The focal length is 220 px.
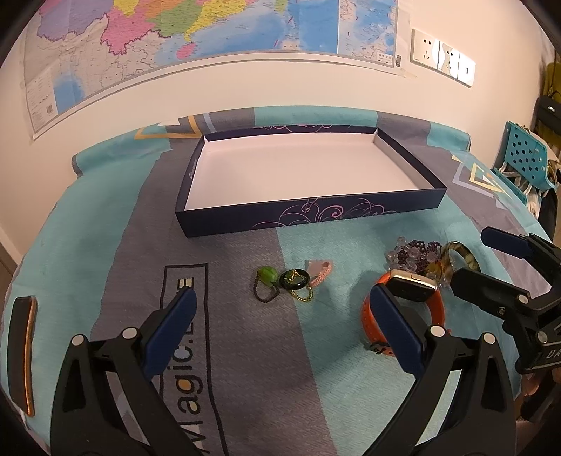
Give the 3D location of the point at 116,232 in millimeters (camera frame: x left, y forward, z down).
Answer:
(186, 191, 8)

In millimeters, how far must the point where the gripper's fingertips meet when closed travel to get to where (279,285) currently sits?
27

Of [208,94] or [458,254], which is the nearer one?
[458,254]

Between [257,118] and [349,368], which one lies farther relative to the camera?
[257,118]

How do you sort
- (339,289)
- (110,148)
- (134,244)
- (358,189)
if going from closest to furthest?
(339,289), (134,244), (358,189), (110,148)

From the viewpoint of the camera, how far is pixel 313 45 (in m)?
0.29

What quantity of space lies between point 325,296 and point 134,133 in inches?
16.97

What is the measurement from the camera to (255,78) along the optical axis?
322 millimetres

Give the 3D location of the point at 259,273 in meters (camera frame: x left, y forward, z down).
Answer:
(0.016, 0.154, 0.035)

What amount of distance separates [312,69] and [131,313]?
0.45 meters

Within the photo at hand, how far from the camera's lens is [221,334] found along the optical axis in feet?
0.42

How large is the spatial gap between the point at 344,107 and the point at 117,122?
470 mm

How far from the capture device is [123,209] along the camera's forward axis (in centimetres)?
22.0

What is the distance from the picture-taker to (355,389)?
0.329 ft

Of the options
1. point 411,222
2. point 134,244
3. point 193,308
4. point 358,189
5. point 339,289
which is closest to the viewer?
point 193,308

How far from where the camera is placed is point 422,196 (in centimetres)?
20.2

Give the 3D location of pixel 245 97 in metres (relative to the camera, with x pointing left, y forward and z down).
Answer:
(0.068, 0.343, -0.237)

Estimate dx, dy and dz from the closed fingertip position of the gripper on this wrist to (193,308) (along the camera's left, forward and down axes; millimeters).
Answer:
(46, -30, 8)

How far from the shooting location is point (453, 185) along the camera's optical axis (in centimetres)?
26.2

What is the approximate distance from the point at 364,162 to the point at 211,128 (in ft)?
0.89

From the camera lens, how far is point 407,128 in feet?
1.32

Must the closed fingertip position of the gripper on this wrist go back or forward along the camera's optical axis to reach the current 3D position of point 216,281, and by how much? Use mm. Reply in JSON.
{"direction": "forward", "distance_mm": 27}

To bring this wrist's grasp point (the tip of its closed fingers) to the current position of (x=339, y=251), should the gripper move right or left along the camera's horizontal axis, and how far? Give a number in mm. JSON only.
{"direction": "right", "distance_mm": 49}

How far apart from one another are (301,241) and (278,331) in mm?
82

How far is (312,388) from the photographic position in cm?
10.3

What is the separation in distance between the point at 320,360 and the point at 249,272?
86 mm

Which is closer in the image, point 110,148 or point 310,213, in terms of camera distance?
point 310,213
